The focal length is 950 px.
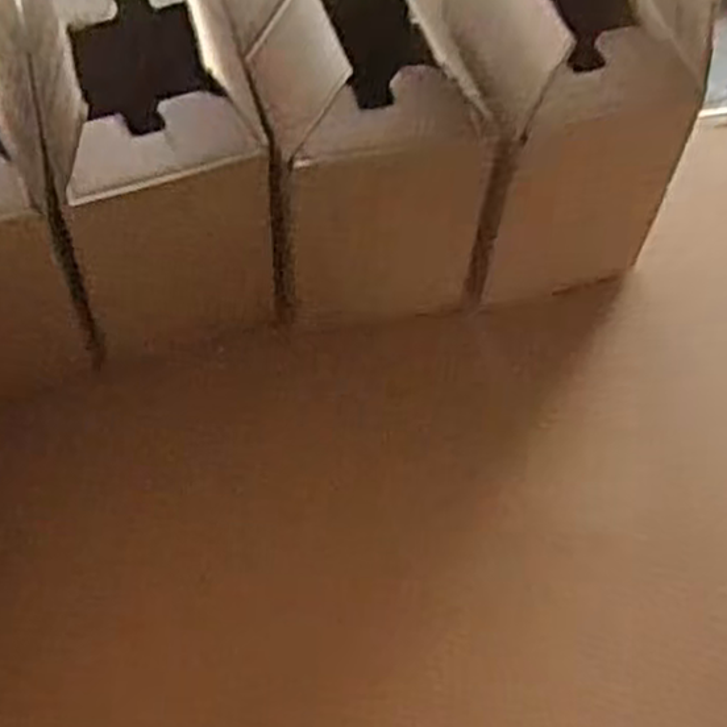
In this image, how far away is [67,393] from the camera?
69.7 cm

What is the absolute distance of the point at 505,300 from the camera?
2.427 ft

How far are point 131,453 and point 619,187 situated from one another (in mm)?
403

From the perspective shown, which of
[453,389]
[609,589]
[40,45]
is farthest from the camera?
[453,389]

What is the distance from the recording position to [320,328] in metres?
0.745

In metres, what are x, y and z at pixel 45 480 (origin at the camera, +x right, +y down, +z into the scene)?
(-0.235, 0.086, 0.689)

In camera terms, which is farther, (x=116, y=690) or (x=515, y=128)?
(x=116, y=690)

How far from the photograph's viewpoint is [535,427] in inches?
29.07

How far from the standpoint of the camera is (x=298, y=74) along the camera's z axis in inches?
23.71

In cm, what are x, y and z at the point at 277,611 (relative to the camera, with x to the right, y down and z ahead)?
(-6.9, 19.8, 74.4)

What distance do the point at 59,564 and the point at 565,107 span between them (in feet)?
1.571

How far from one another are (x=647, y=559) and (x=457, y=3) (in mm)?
412

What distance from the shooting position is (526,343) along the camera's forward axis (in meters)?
0.741

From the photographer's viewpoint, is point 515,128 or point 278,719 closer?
point 515,128

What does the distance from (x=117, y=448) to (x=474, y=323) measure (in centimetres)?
28.9

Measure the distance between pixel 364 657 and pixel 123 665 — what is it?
7.46 inches

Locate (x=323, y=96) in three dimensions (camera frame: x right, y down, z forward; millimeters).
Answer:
(-24, -153, 585)

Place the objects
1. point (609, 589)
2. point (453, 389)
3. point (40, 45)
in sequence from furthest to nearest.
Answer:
1. point (453, 389)
2. point (609, 589)
3. point (40, 45)

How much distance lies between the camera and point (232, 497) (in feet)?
2.444

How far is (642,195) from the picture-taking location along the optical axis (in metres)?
0.707

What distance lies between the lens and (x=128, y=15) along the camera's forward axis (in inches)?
26.69

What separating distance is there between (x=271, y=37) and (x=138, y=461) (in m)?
0.314

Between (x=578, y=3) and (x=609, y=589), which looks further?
(x=578, y=3)
